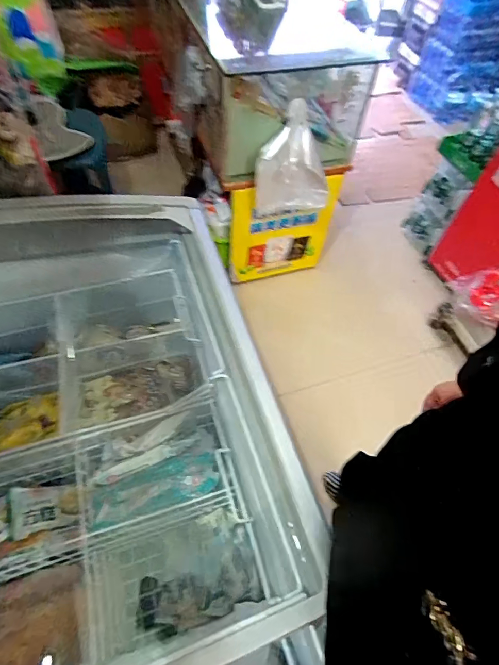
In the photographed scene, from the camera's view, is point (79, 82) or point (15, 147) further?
point (79, 82)

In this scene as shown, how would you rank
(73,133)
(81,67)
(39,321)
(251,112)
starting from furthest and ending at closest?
(81,67)
(73,133)
(251,112)
(39,321)

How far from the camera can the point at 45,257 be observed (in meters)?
0.79

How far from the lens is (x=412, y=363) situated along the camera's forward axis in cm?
159.7

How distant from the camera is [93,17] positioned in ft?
6.61

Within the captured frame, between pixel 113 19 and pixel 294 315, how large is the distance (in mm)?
1854

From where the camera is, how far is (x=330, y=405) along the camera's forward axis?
1.57m

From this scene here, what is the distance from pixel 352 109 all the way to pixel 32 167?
1125 millimetres

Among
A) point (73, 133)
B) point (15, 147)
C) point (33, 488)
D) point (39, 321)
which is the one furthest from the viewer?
point (73, 133)

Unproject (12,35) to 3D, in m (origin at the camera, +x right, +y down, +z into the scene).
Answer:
(-0.340, -0.425, 0.549)

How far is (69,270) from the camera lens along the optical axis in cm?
83.6

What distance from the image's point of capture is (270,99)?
122.3 centimetres

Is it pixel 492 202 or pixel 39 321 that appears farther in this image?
pixel 492 202

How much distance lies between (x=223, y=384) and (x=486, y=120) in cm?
151.2

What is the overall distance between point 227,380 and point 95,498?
317 millimetres

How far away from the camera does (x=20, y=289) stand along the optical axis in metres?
0.82

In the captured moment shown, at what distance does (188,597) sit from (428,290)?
173.8cm

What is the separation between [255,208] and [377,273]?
33.63 inches

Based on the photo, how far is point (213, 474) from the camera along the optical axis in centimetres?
70.7

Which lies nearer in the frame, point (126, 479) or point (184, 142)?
point (126, 479)

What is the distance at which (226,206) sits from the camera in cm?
160.4

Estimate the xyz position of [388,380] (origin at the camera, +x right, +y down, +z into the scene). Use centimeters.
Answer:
(57.2, 19.8, 157.4)

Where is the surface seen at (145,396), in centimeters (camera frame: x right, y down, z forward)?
(-21.8, 13.5, 80.4)
